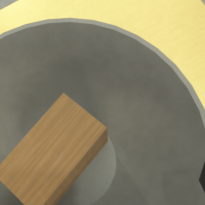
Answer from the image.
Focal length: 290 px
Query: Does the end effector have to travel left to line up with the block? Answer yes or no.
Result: yes
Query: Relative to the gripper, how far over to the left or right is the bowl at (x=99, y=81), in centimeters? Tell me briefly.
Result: Around 1.2 cm to the right.
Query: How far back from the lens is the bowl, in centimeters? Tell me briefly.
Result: Somewhere near 21.3 cm.
